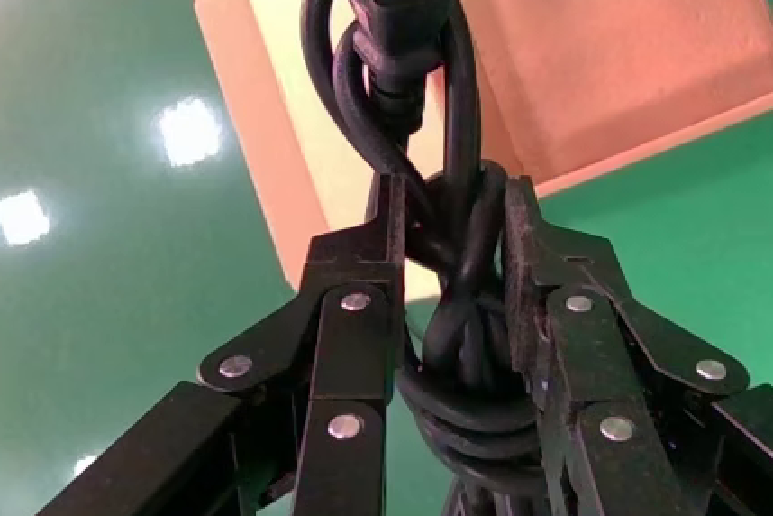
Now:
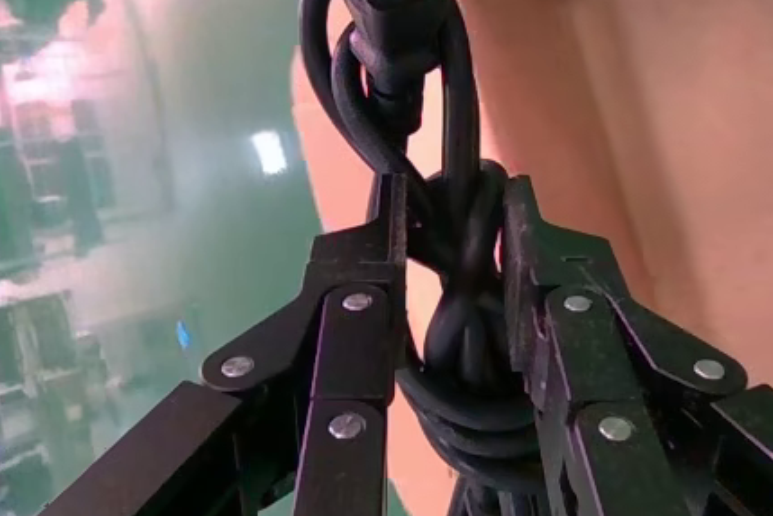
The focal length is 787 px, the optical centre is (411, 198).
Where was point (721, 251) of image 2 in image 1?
[519, 32]
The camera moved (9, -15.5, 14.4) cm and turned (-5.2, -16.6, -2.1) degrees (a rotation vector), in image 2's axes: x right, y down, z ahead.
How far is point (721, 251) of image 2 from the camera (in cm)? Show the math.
In image 1: (519, 32)
Lens distortion: small
With the camera's turn undone = (519, 32) rotated by (5.2, 16.6, 2.1) degrees = (783, -54)
Shift in y = -54 - 251 = -305 px
Pixels from centre = -54 - 198 = -252 px
Depth = (focal length * move down - pixels from centre * move ahead) / shift = (787 * (-15.5) - (-252) * 14.4) / (-305) = (-12198.5 - (-3628.8)) / (-305) = -8569.7 / (-305) = 28.1 cm
